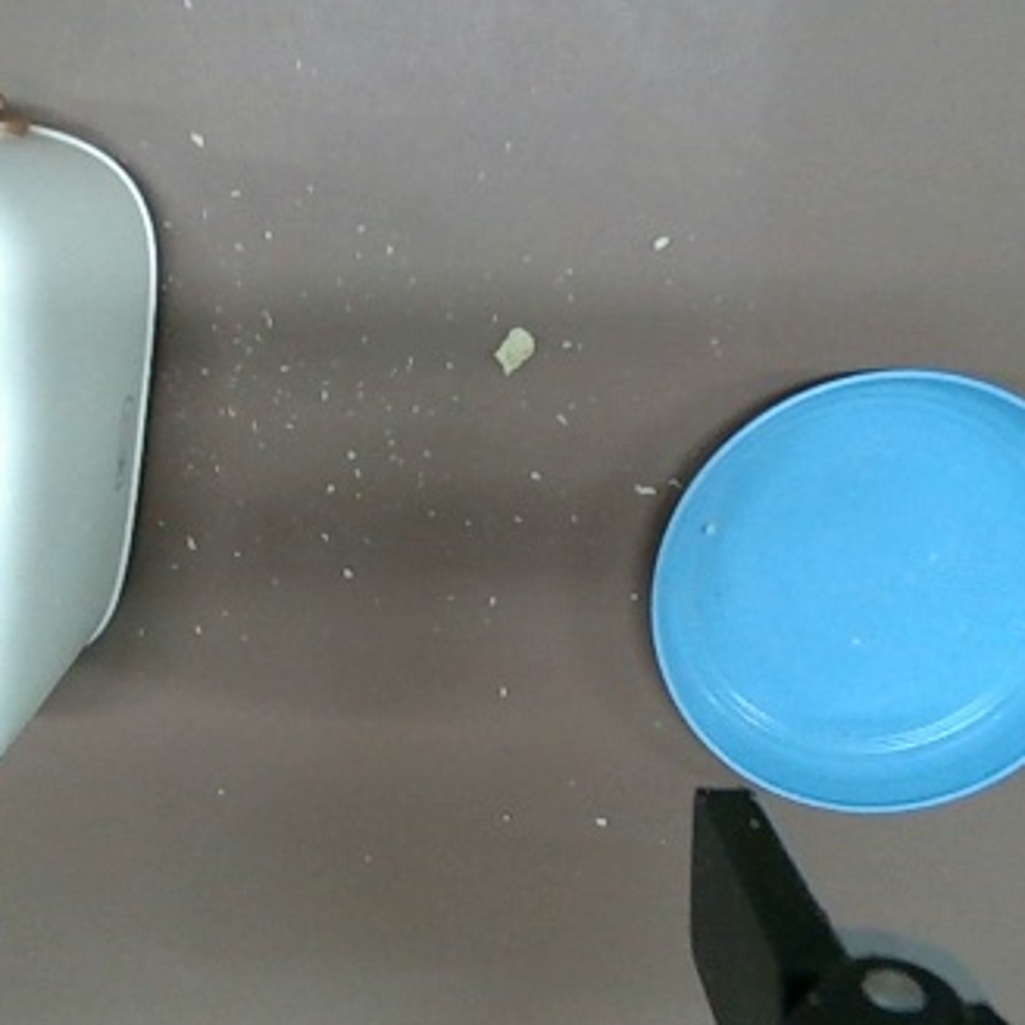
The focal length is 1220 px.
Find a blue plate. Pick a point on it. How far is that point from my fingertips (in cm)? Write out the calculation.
Where the fingertips would meet: at (340, 814), depth ≈ 16.4 cm
Blue plate: at (889, 595), depth ≈ 52.4 cm
Ahead = object depth - fingertip depth = 52.4 - 16.4 = 36.0 cm
Right of the fingertips ≈ 21.5 cm
Down from the fingertips ≈ 4.1 cm
Total distance = √(ahead² + right² + down²) = √(36.0² + 21.5² + 4.1²) = 42.1 cm
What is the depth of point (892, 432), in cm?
50.7
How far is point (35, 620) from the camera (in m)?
0.400
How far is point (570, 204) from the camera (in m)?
0.500
